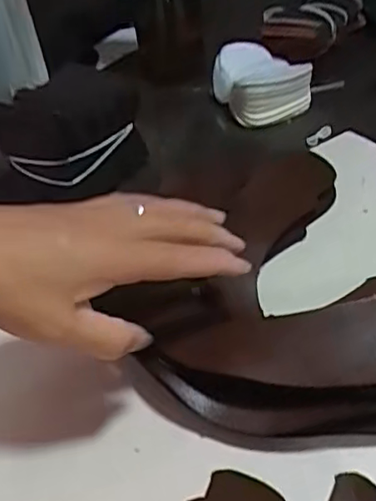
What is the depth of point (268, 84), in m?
0.63
